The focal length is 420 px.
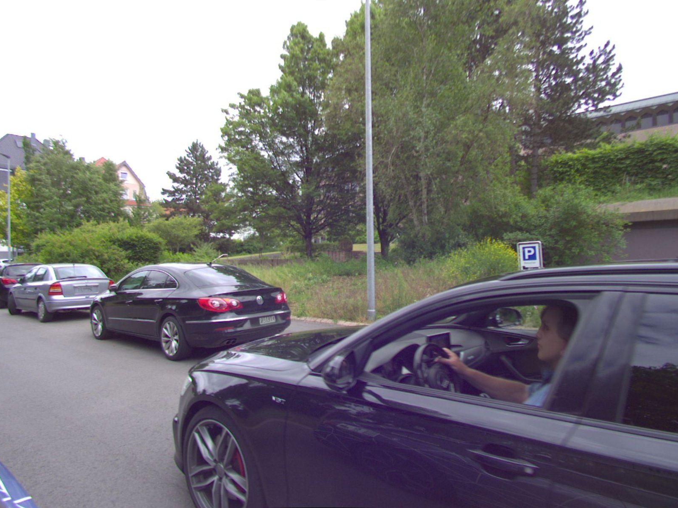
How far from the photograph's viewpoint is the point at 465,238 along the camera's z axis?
12.6 m

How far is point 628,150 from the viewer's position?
1506cm

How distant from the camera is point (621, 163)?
1552 cm

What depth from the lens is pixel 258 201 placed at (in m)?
19.5

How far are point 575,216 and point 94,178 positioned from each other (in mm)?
35734

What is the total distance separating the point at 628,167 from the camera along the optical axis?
49.6ft

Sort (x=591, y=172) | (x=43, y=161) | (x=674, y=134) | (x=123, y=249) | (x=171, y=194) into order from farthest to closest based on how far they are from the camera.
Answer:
(x=171, y=194), (x=43, y=161), (x=123, y=249), (x=591, y=172), (x=674, y=134)

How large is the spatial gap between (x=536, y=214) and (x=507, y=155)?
2481mm

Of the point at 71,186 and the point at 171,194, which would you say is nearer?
the point at 71,186

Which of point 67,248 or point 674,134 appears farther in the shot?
point 67,248

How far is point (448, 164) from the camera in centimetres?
1189

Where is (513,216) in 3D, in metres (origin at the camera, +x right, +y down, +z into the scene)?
(5.34, -1.11, 13.17)

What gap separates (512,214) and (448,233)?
9.87 ft

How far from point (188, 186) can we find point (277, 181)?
97.9ft

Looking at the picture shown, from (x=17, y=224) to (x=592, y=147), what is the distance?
38.3 metres

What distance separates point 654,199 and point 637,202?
0.45 m

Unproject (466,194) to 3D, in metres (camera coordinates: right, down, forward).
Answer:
(3.63, -1.66, 12.24)

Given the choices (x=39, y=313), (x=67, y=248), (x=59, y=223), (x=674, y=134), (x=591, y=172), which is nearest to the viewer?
(x=39, y=313)

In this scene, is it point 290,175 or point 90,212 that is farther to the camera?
point 90,212

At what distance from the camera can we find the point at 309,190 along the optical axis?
1889 centimetres

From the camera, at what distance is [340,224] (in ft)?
70.3

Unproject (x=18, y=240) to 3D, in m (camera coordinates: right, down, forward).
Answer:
(-25.35, -1.04, 32.52)

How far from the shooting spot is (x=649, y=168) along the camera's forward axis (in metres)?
14.8
